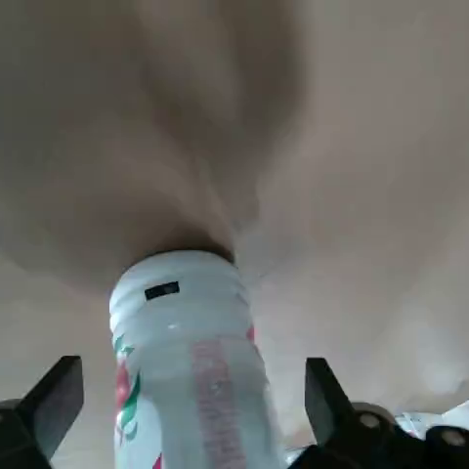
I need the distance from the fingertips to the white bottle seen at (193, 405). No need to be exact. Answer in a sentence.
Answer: The distance separating the white bottle from the fingertips is 0.03 metres.
